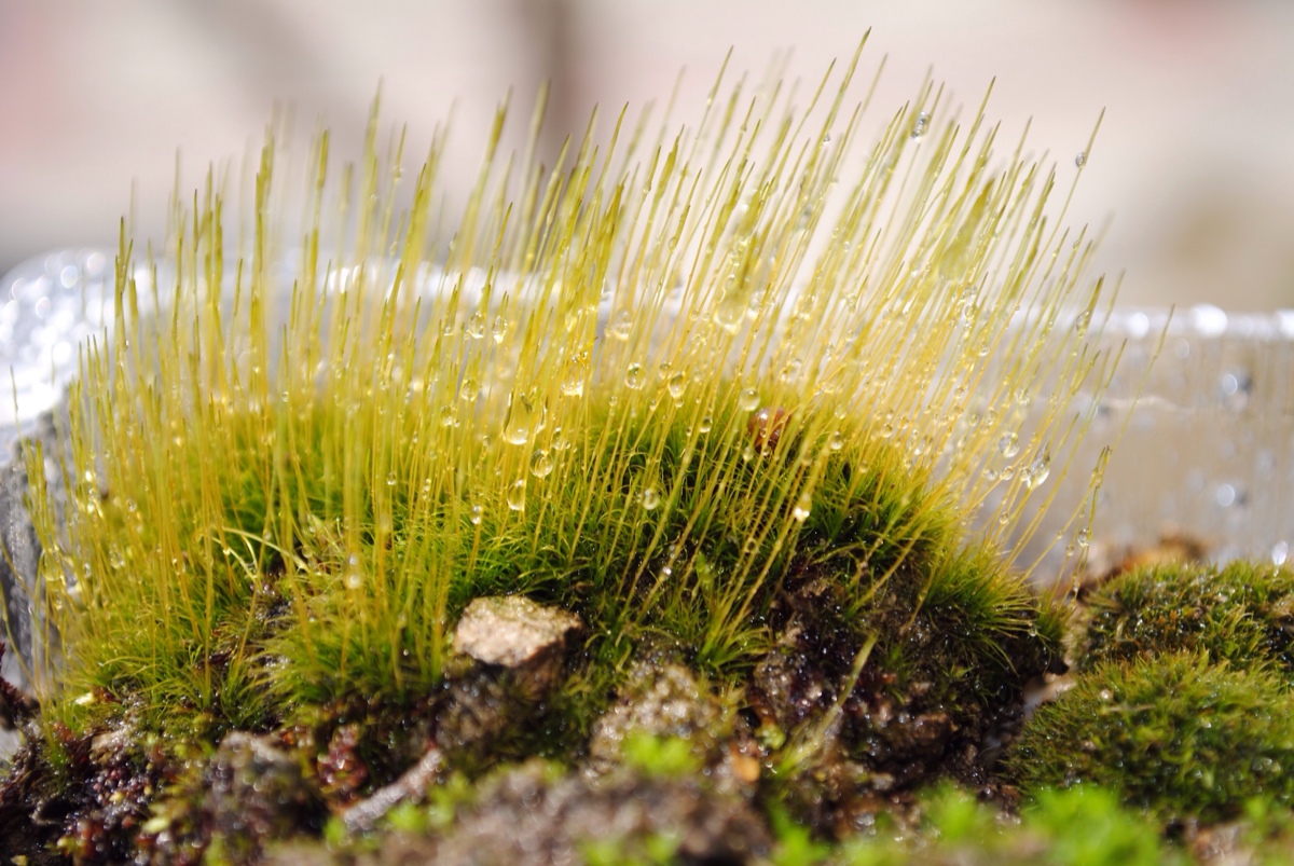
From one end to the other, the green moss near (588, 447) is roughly 0.07 m.
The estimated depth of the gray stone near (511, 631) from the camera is 0.08 m.
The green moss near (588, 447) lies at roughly 0.08 m from the camera.
